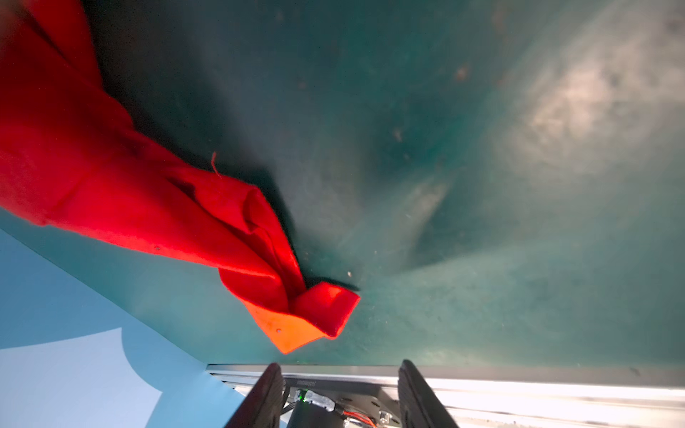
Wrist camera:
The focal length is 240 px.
Question: Find the distance between the red t-shirt located at column 296, row 315 and the camera.
Answer: roughly 4.7in

Question: Work out how much farther pixel column 138, row 365 lies from the camera than pixel column 228, row 249 does.
Answer: roughly 12.3in

Question: How far is pixel column 80, row 356 from me, looking through this camera?
Answer: roughly 14.5in

Question: Quick one: depth of pixel column 157, row 219?
Answer: roughly 3.5in

Question: Pixel column 302, row 54 and the red t-shirt located at column 296, row 315: distance?
Answer: roughly 4.0in

